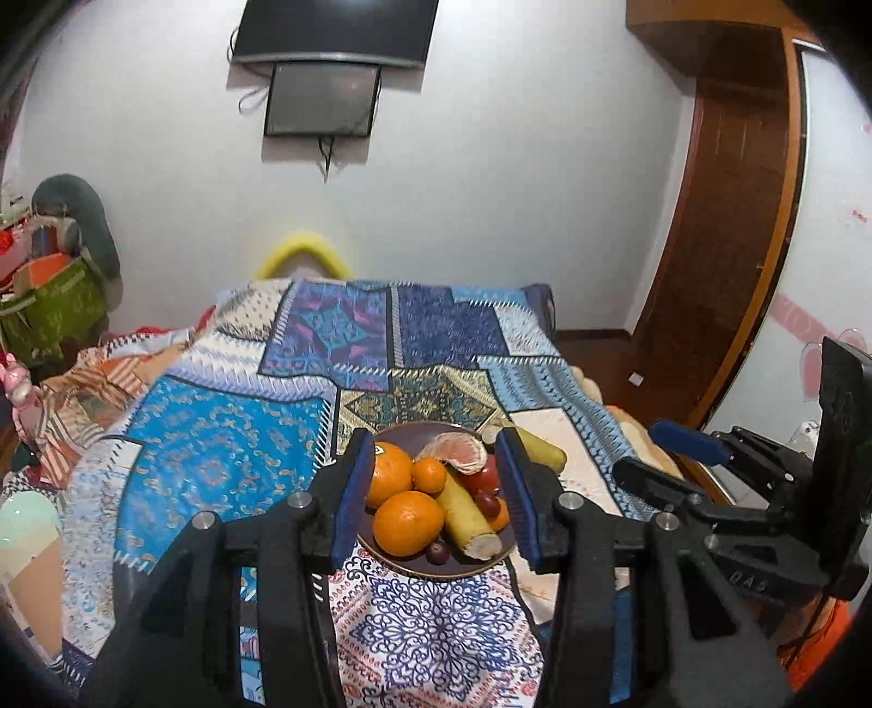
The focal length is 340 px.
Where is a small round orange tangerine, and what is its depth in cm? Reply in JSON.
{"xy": [428, 472], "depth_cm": 28.9}
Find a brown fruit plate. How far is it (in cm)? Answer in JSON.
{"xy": [410, 436], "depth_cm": 38.1}
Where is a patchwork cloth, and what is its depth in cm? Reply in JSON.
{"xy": [289, 365], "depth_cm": 44.9}
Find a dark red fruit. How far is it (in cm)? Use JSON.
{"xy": [437, 551], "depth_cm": 25.3}
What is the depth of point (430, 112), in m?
1.084
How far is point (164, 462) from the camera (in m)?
0.246
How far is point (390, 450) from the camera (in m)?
0.307
